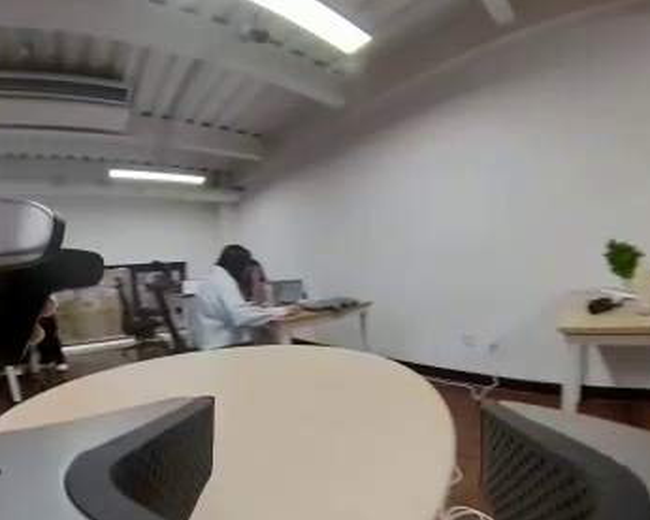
the surface at [447, 66] range from camera: 200 centimetres
sensor-to-surface at [455, 200] distance: 215 centimetres
closer: the surface at [406, 21] or the surface at [575, 196]: the surface at [575, 196]
the surface at [494, 349] distance to camera: 196 centimetres
distance from camera to the surface at [421, 326]: 248 centimetres
the surface at [530, 236] distance from viewpoint: 172 centimetres
line length the surface at [406, 21] to the surface at [447, 66]: 54 centimetres
